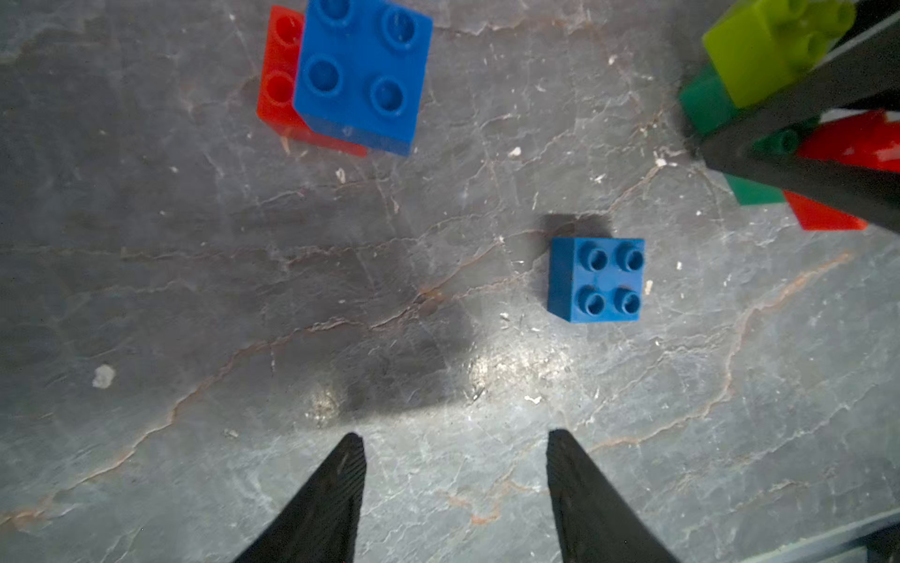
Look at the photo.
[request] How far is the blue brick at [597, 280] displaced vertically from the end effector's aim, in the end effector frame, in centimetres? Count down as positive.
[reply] -2.9
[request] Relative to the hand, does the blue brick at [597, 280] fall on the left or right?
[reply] right
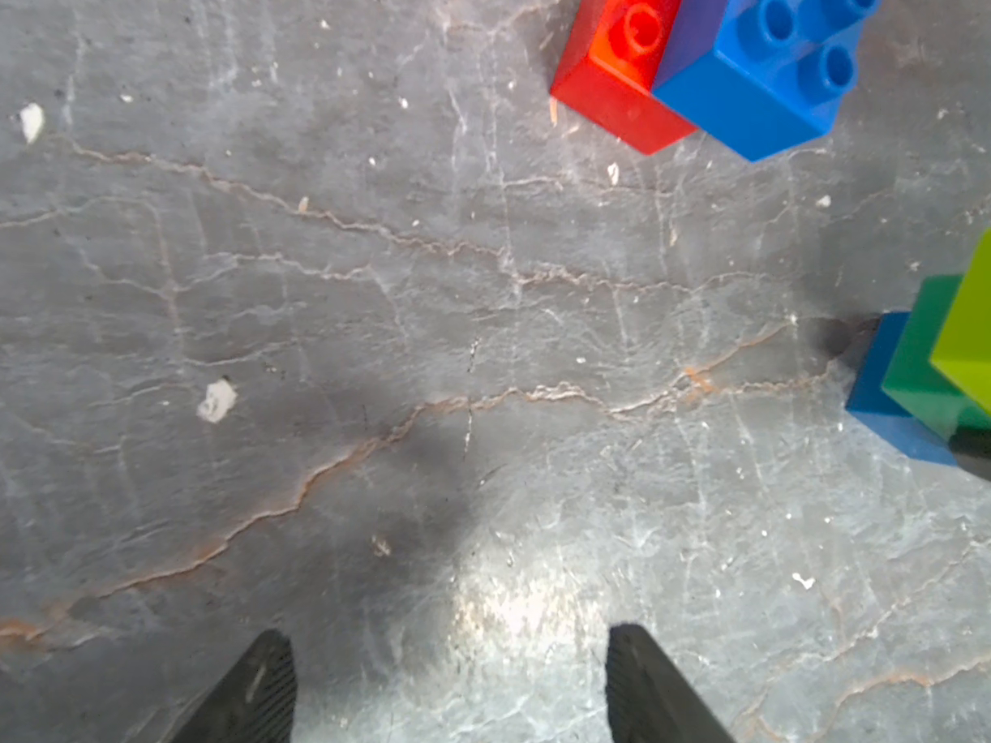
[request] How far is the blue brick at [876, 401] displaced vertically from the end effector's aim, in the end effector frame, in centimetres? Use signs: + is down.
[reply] -0.7
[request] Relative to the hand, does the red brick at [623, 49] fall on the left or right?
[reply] right
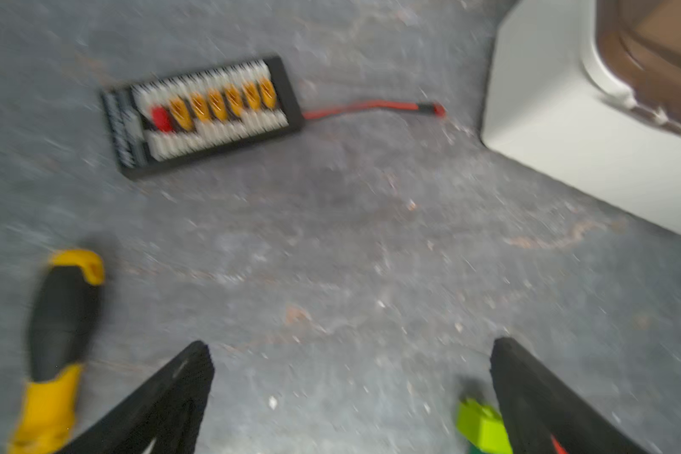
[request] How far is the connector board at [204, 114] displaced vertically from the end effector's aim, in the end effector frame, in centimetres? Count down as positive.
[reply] -3.9
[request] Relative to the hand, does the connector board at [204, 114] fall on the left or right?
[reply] left
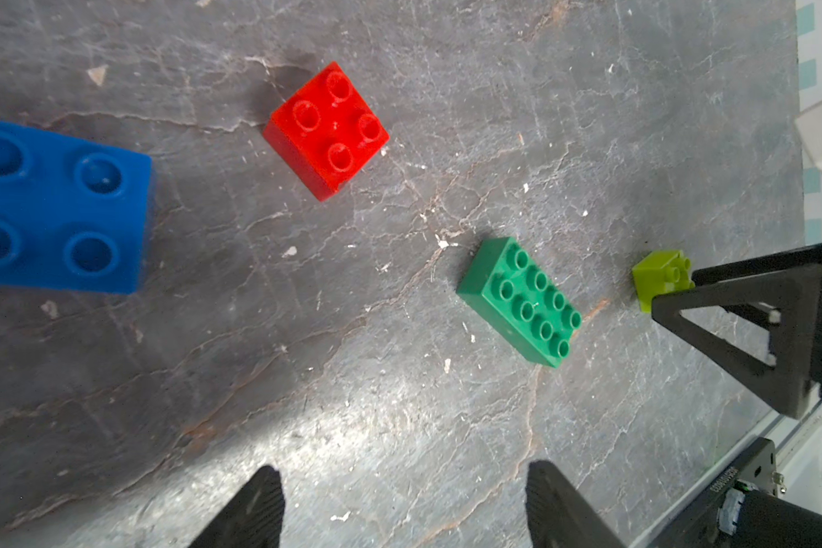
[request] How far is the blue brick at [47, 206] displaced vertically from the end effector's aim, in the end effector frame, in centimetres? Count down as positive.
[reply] -6.5
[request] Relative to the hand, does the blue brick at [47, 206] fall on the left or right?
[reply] left
